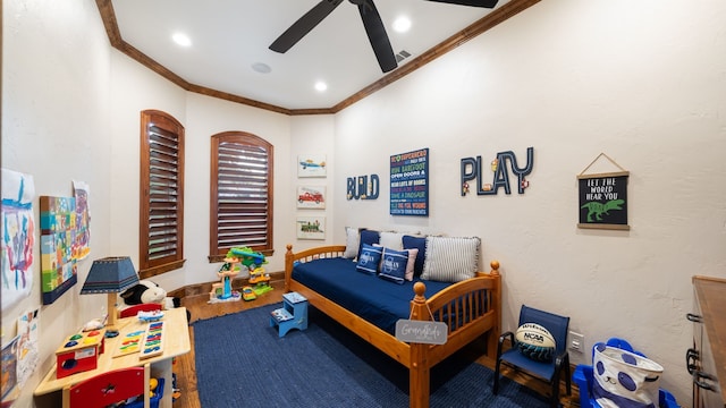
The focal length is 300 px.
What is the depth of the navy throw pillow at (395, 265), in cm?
273.0
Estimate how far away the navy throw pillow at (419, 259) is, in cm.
288.7
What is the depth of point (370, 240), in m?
3.51
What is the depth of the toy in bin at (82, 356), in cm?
139.8
